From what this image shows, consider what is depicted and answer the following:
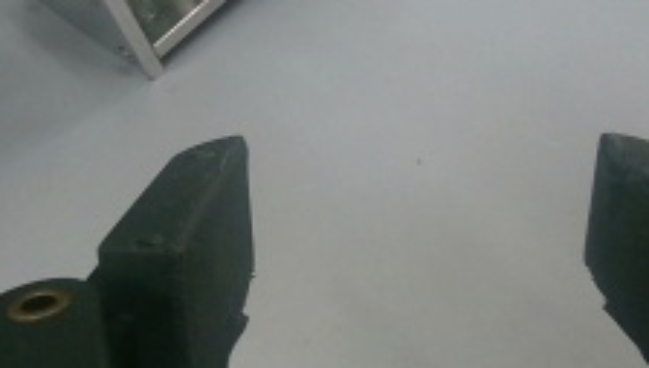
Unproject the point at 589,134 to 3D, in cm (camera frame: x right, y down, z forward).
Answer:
(8.9, -1.6, 20.4)

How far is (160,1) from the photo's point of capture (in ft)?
0.806

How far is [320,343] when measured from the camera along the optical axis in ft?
0.598

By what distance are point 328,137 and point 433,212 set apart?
1.92 inches

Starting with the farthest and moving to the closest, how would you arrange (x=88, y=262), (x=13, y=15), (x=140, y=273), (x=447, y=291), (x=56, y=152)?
(x=13, y=15)
(x=56, y=152)
(x=88, y=262)
(x=447, y=291)
(x=140, y=273)

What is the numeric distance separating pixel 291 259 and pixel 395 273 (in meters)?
0.034

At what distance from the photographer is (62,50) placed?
0.278 meters

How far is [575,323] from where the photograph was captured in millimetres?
170

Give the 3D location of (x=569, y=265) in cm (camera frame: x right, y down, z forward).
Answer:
(7.2, 2.4, 18.0)

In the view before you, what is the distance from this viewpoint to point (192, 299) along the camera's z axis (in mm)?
77

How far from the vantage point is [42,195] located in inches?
9.24

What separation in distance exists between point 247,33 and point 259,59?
0.056 feet

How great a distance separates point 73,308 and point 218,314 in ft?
0.067

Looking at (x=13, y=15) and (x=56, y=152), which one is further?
(x=13, y=15)

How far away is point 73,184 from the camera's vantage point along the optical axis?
0.770 feet

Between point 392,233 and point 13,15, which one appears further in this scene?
point 13,15

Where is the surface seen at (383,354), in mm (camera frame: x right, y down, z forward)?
(17, 48, 177)

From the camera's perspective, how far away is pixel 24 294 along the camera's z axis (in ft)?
0.243

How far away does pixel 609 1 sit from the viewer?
0.235 meters

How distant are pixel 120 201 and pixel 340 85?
0.089 meters

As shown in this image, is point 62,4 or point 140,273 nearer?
point 140,273

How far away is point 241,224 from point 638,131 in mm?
155

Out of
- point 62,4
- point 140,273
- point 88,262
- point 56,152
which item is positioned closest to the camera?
point 140,273
